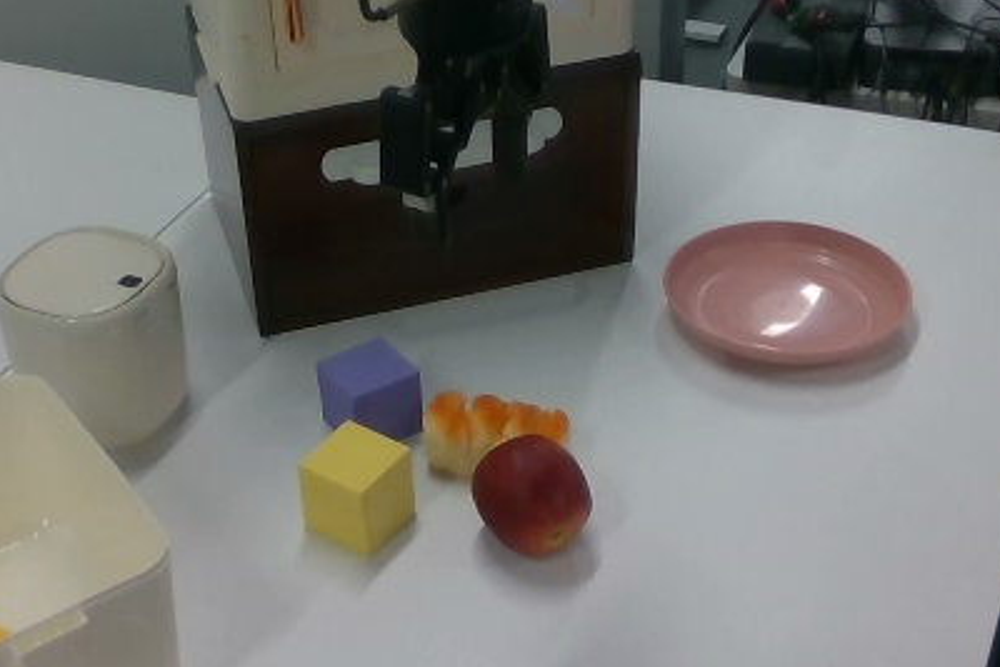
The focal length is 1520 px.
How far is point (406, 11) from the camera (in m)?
0.83
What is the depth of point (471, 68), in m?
0.85
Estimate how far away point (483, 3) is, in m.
0.81
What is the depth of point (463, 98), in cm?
85.0
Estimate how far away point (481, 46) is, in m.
0.82
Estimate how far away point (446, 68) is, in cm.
83.0
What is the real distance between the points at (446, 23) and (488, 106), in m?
0.08
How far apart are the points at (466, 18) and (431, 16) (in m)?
0.02
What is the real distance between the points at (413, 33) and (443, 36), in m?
0.02
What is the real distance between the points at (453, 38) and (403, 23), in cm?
3.5
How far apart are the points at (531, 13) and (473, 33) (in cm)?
4.1
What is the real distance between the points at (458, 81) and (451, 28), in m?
0.04
